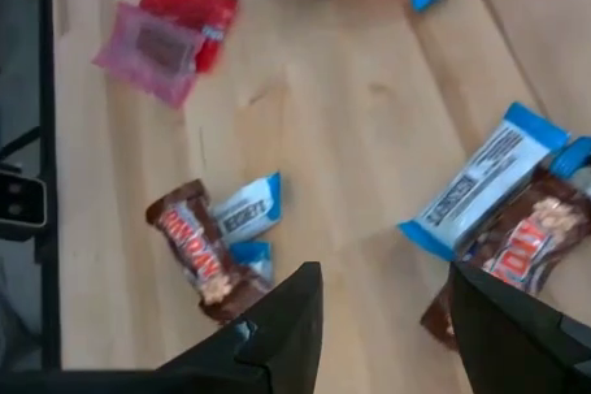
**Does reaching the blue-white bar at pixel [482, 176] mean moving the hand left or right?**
Right

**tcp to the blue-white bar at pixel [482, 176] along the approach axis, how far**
107 mm

